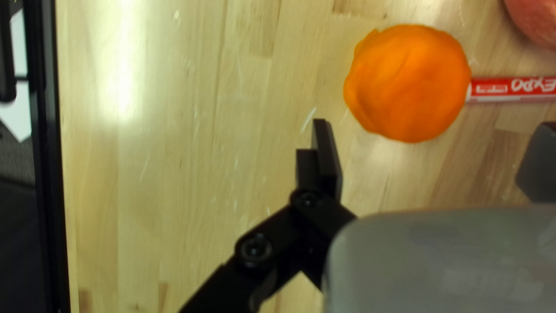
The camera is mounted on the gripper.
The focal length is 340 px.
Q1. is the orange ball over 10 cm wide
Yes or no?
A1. No.

